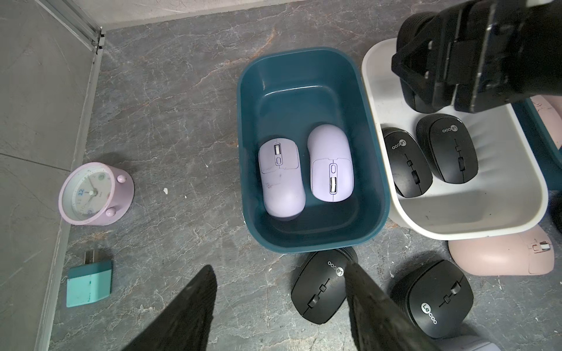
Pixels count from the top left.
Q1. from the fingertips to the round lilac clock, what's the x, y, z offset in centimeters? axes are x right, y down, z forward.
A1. [-26.9, -2.2, 19.4]

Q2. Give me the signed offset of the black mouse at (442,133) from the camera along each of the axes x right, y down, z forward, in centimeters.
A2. [21.8, -4.3, 26.5]

